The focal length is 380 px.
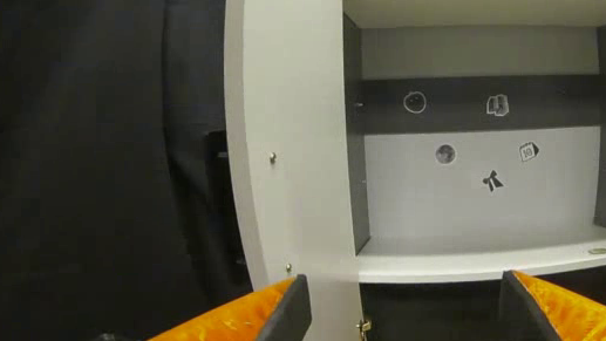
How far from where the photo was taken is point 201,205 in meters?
0.999

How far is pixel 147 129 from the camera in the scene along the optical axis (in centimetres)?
95.5

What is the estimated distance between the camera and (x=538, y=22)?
0.453 metres

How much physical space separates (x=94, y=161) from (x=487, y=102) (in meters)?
0.881

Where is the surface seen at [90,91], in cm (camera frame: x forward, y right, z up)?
(80.7, -53.9, 18.5)

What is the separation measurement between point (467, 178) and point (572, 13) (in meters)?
0.358

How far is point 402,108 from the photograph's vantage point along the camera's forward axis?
0.605 meters

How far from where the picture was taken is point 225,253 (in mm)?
1011

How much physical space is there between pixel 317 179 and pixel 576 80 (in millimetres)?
512

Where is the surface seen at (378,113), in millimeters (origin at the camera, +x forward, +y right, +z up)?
(617, 126, 110)

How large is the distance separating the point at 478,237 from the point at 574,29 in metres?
0.468

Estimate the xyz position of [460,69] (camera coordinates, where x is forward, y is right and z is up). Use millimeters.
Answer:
(564, 259, 191)

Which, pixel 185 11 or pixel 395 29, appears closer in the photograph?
pixel 395 29

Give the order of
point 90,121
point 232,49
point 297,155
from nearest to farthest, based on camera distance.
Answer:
point 232,49, point 297,155, point 90,121

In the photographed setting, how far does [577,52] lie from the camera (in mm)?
491

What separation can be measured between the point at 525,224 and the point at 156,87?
0.962 meters

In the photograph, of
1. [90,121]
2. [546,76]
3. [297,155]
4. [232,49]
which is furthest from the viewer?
[90,121]

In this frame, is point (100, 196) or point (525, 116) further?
point (100, 196)

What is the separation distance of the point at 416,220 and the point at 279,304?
547 mm

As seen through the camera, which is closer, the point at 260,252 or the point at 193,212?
the point at 260,252

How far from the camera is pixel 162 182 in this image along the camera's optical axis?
1001 millimetres

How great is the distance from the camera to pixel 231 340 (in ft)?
0.355

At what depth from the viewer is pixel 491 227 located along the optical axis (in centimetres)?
60.2
